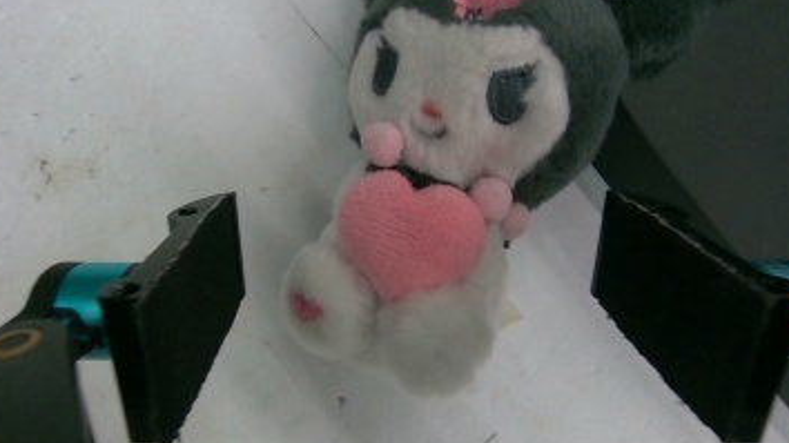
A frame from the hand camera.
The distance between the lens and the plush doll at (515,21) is 9.4 centimeters.
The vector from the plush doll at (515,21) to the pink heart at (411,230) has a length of 4.5 centimeters.
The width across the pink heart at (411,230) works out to 2.5 centimeters.
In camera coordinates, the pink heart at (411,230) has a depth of 9.2 centimeters.
